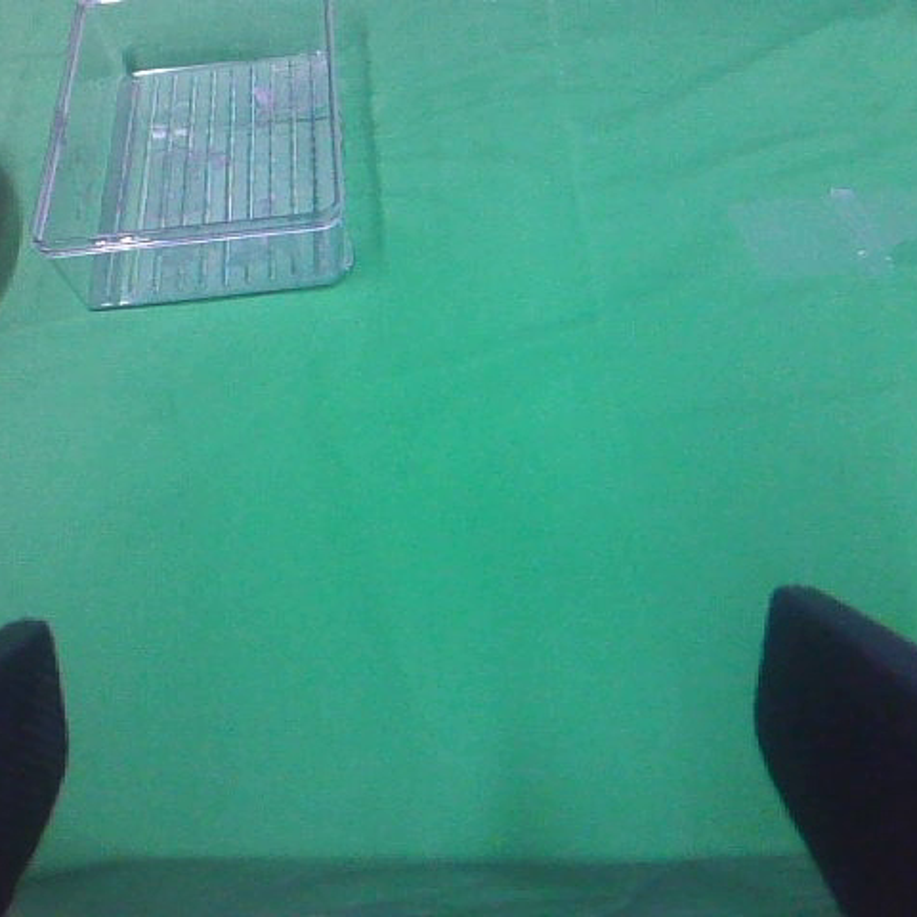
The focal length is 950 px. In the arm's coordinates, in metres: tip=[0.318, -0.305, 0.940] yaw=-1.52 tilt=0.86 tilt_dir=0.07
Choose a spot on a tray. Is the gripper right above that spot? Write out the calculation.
Tray: at (209, 163)
Spot straight below the gripper: (388, 835)
Error right in the picture ≈ -0.090 m
Error up in the picture ≈ 0.319 m
Picture right, in the arm's axes = (cos(yaw), sin(yaw)) = (cos(-1.52), sin(-1.52)) = (0.051, -0.999)
Picture up, in the arm's axes = (-sin(yaw), cos(yaw)) = (0.999, 0.051)
Move = error right × picture right + error up × picture up = -0.090 × (0.051, -0.999) + 0.319 × (0.999, 0.051) = (0.314, 0.106) m
Goal = tip + move = (0.318, -0.305) + (0.314, 0.106) = (0.632, -0.199) m
Distance to move = √(0.314² + 0.106²) = 0.331 m
Lined up (within 0.02 m)? 0.331 ≥ 0.02, so no
